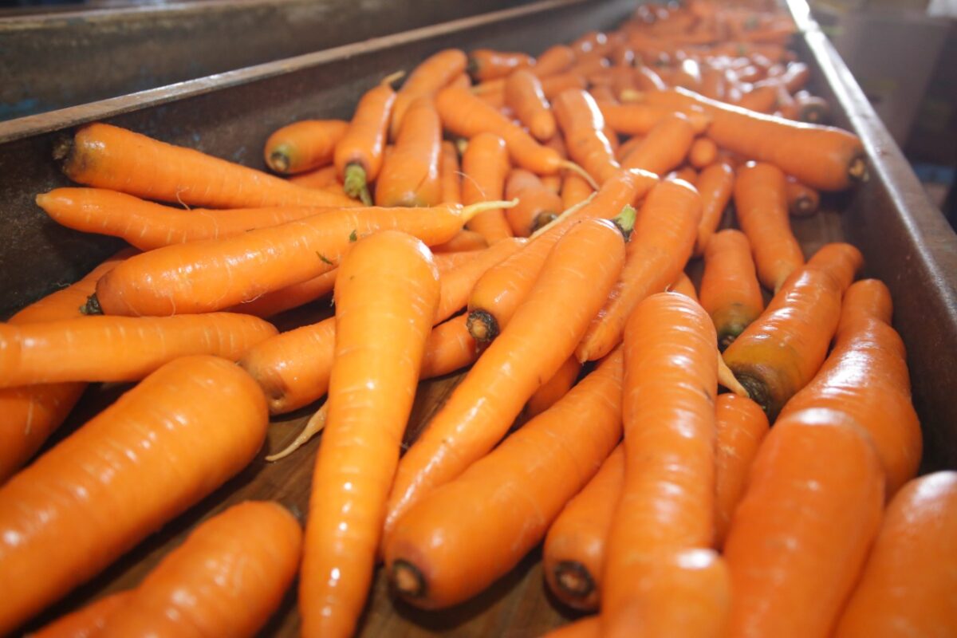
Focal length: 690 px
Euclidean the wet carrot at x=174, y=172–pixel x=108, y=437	18 centimetres.
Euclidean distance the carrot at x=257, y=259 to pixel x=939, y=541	29 centimetres.
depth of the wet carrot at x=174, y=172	38 centimetres.
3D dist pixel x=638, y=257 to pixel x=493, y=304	9 centimetres.
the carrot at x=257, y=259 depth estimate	32 centimetres.
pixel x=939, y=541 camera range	22 centimetres.
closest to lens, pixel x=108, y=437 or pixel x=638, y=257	Pixel x=108, y=437.
